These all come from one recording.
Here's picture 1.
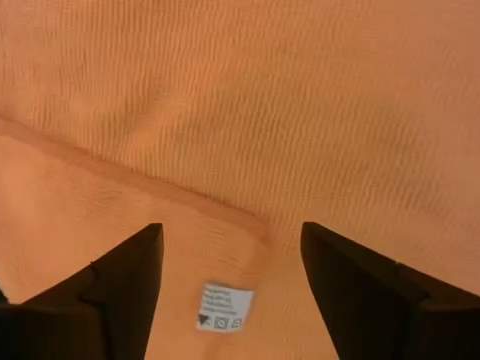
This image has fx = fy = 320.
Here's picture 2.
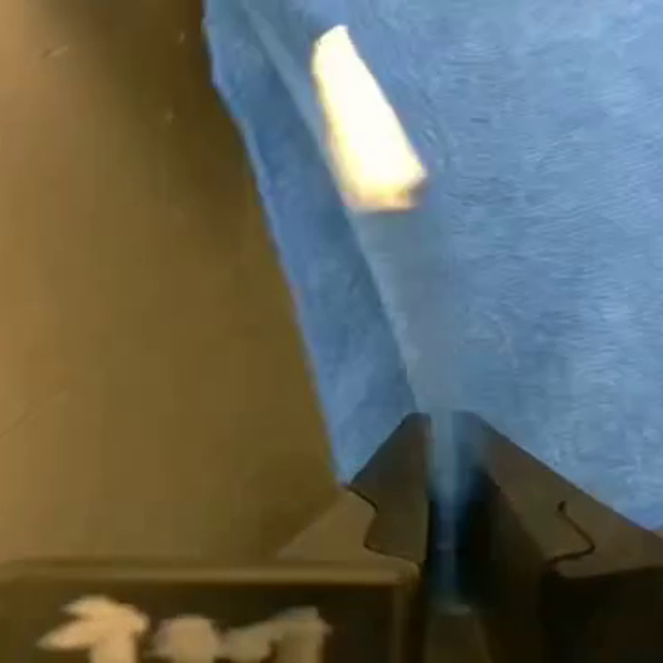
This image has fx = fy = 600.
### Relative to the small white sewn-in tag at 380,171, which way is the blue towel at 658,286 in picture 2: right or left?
right

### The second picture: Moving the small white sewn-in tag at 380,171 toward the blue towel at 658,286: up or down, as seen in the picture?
down

